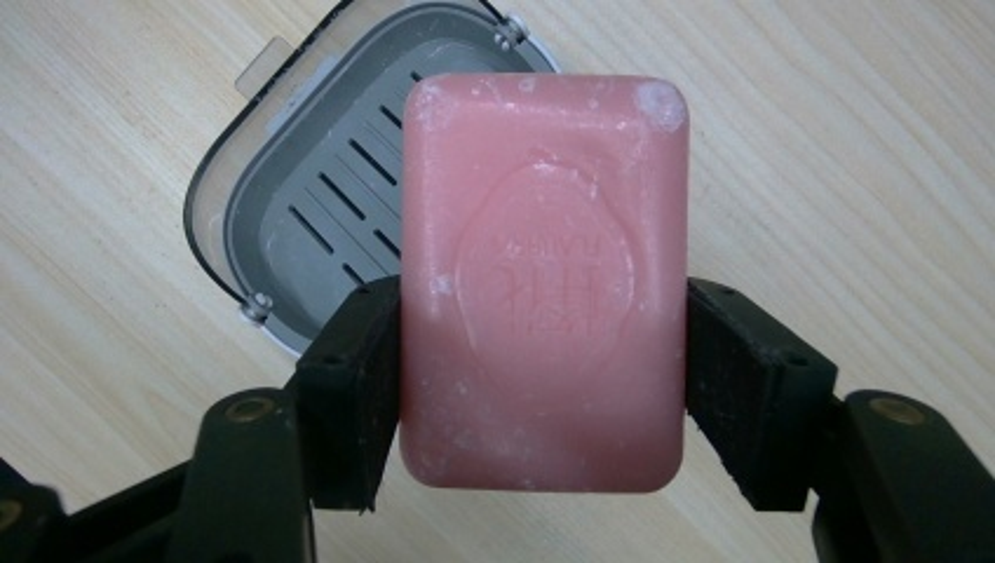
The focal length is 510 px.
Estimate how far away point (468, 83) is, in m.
0.086
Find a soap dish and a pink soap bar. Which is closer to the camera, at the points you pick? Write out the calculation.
Soap dish: at (292, 209), depth ≈ 18.6 cm
Pink soap bar: at (543, 263), depth ≈ 8.6 cm
Compare the depths: 8.6 < 18.6
Closer: pink soap bar
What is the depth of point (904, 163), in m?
0.212
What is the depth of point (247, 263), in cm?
17.6
